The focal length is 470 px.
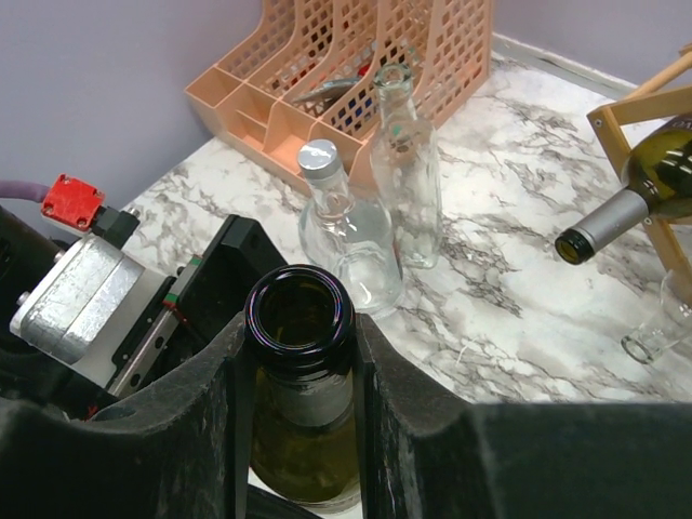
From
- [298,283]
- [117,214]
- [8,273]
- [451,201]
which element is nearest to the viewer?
[298,283]

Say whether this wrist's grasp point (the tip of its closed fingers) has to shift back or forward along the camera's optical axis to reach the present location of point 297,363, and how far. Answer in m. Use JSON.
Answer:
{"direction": "back", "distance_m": 0.025}

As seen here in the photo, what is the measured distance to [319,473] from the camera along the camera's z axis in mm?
172

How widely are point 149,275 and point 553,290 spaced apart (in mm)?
439

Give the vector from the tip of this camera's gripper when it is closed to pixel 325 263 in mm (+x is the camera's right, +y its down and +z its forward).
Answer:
(-7, -16, 298)

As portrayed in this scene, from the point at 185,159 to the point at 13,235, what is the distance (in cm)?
62.4

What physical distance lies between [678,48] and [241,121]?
1.876 ft

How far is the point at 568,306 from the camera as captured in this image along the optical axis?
504 mm

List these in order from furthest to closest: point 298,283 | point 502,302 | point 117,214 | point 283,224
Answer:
point 283,224, point 502,302, point 117,214, point 298,283

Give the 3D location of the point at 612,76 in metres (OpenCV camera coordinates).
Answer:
(0.366, -0.252, 0.659)

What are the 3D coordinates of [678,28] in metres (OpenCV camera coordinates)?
(0.385, -0.268, 0.559)

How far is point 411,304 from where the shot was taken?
1.782ft

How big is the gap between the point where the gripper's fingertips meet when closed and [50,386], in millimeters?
156

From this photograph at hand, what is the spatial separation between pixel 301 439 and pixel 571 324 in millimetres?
409

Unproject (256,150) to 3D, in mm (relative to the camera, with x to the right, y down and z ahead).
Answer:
(-130, -157, 674)

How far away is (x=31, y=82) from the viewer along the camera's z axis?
1.916 feet

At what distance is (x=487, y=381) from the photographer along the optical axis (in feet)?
1.58

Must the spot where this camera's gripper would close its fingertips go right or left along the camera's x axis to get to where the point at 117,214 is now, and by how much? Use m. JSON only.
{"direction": "left", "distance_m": 0.081}

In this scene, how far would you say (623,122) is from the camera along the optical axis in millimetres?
412

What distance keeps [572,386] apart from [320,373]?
0.41 m

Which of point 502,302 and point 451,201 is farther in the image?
point 451,201

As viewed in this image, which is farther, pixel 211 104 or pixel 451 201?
pixel 211 104

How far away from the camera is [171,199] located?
718 mm

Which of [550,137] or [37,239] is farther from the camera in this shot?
[550,137]

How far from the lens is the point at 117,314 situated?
19.6cm

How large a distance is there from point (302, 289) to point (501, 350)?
0.41 meters

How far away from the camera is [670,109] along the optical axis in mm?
367
